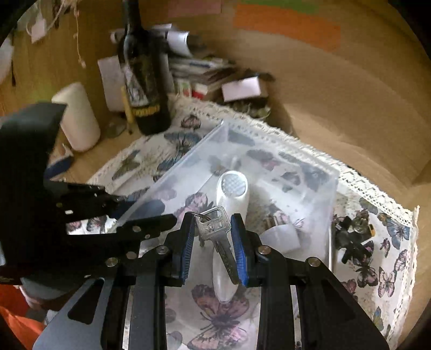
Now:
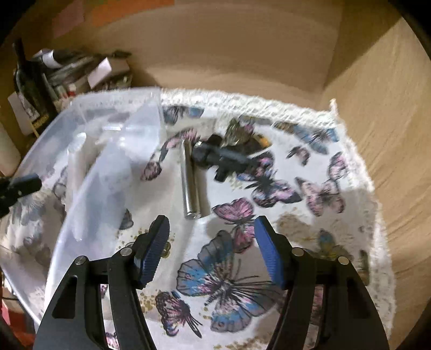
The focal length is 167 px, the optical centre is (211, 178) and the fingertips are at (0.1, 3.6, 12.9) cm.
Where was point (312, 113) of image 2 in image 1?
[401, 209]
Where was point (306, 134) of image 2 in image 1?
[393, 228]
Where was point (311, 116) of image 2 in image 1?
[399, 212]
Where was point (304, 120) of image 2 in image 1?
[395, 215]
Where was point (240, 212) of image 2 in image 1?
[349, 289]
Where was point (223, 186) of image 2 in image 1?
[345, 266]
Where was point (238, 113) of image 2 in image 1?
[360, 195]
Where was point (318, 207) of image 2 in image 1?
[382, 291]
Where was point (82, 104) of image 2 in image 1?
[231, 127]
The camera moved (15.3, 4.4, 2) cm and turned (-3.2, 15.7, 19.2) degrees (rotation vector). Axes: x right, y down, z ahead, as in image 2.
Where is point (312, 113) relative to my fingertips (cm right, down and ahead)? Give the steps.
In image 1: (401, 209)
Lens distortion: too large to triangulate
Estimated depth: about 23.9 cm
Right of the camera: about 17.8 cm
Down from the camera: about -11.6 cm
Offset = (right, down, depth) - fingertips = (17.8, -11.6, 23.9) - (0.1, 3.6, 12.9) = (17.7, -15.2, 11.0) cm
Between the fingers? no
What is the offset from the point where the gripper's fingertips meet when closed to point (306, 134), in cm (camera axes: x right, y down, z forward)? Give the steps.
In image 1: (393, 228)
Lens distortion: noticeable, but triangulation still works here
Corrected for the turn = (393, 228) rotated by (3.2, -15.7, -19.2) degrees = (317, 166)
Shift in y = 166 - 134 = 32 px
Pixels from centre = 166 - 178 = -12 px
Depth = (focal length * move down - pixels from centre * move ahead) / shift = (167 * 4.4 - (-12) * 2) / 32 = (734.8 - (-24)) / 32 = 758.8 / 32 = 23.7 cm
Right of the camera: about 15.7 cm
Down from the camera: about -7.3 cm
Offset = (right, down, depth) - fingertips = (15.7, -7.3, 23.7) - (0.1, 3.6, 12.9) = (15.6, -10.9, 10.8) cm
Between the fingers? no
